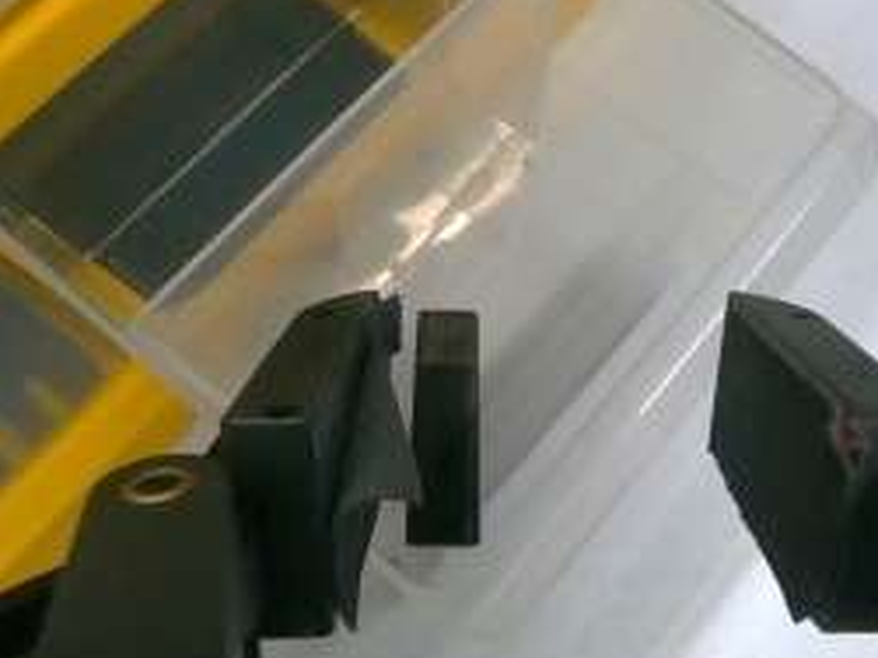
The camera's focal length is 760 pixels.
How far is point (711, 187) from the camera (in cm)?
24.1
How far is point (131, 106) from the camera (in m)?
0.22
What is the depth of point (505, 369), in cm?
22.4
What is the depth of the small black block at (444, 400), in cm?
19.1
